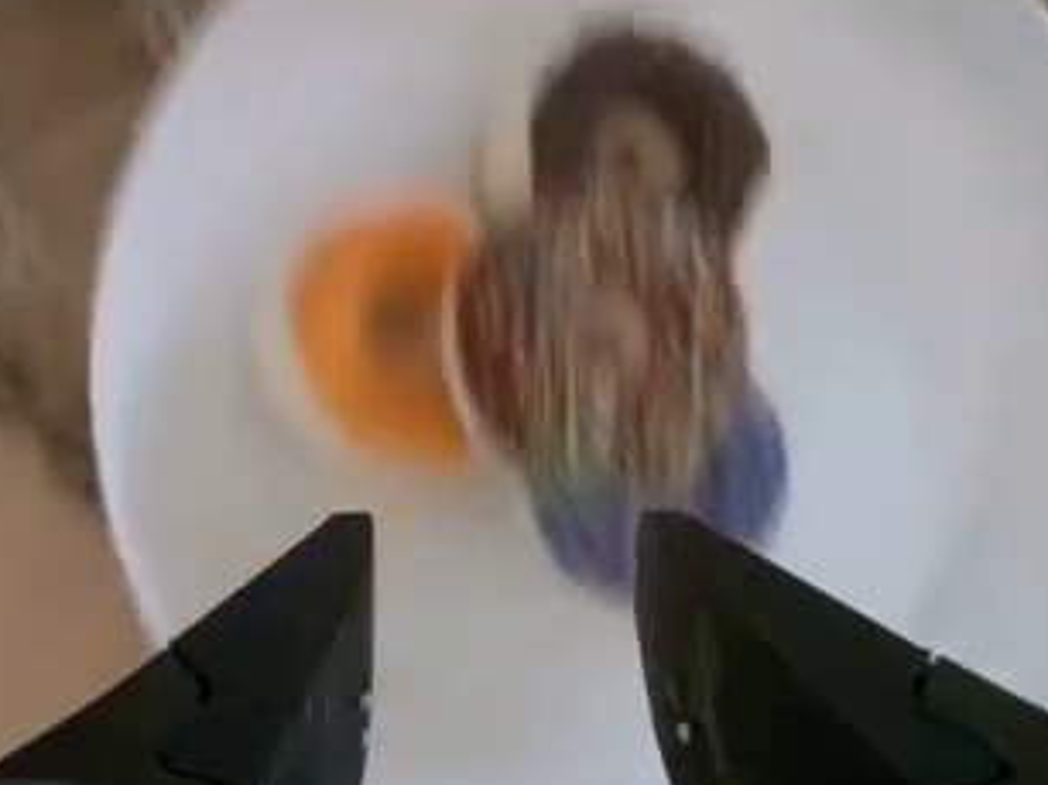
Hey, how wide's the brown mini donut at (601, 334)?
4.6cm
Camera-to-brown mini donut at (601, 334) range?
16.8cm
